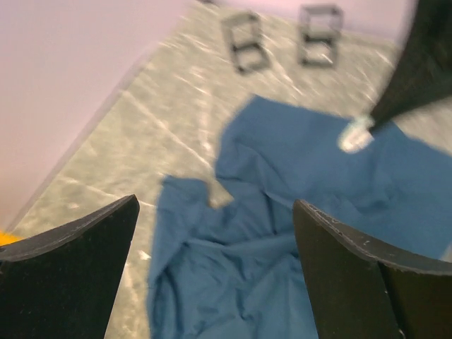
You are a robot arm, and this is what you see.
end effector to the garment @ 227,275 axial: 6.9 centimetres
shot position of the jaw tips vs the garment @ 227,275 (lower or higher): higher
